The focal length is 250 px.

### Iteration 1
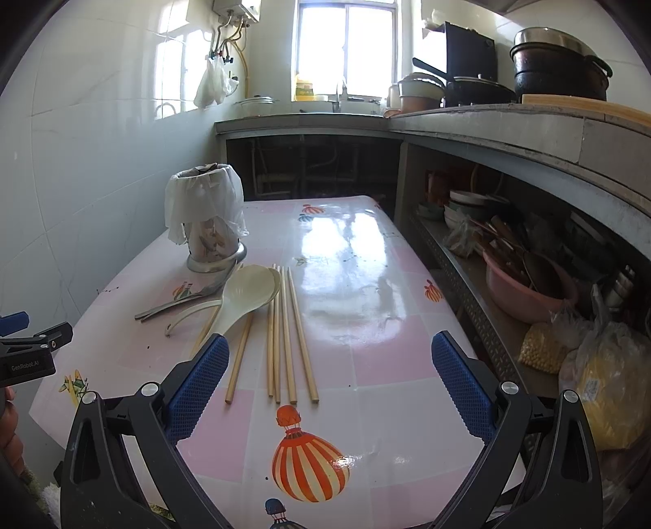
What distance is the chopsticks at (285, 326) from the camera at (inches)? 11.4 inches
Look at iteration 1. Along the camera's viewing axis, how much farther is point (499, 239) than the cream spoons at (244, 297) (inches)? 10.0 inches
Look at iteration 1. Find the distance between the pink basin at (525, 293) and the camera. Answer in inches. 15.2 inches

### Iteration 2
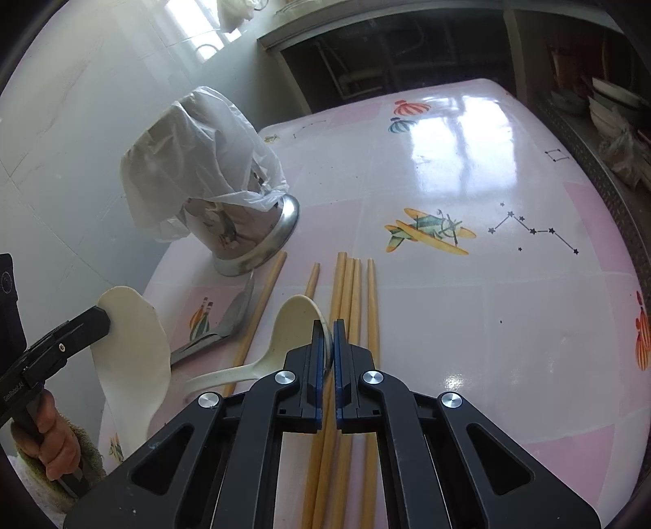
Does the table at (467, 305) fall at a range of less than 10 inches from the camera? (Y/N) Y
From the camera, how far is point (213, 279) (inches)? 10.1 inches
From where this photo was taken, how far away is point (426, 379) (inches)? 4.9 inches
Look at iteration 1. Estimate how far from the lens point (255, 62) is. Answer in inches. 51.3 inches

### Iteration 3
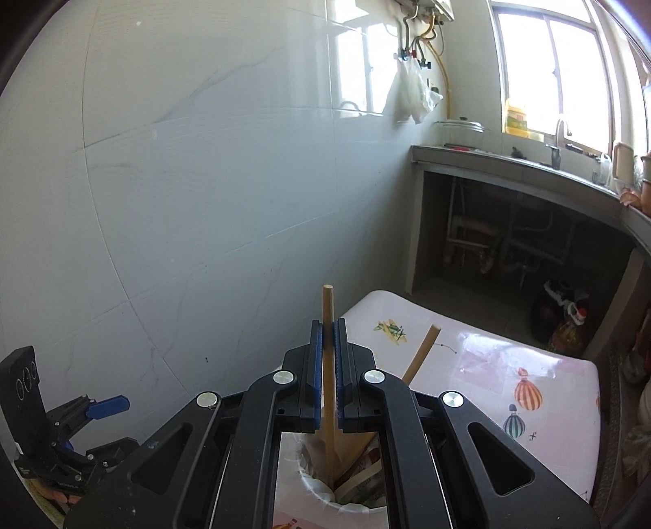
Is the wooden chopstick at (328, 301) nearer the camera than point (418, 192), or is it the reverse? the wooden chopstick at (328, 301)
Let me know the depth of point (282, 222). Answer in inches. 23.6 inches
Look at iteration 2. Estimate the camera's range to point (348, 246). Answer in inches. 8.1 inches
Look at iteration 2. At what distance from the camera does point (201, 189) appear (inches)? 6.2 inches
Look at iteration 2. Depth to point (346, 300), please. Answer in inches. 6.7 inches
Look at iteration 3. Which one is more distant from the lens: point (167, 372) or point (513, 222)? point (513, 222)
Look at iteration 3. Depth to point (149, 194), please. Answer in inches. 13.7 inches
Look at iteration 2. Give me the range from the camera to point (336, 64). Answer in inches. 45.1 inches
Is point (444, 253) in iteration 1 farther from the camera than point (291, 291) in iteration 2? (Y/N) Y
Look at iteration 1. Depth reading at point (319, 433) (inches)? 7.1 inches
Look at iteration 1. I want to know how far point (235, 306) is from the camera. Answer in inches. 11.3 inches
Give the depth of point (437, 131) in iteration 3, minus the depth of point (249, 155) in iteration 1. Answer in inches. -19.9 inches
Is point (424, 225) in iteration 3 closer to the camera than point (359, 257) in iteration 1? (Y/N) N
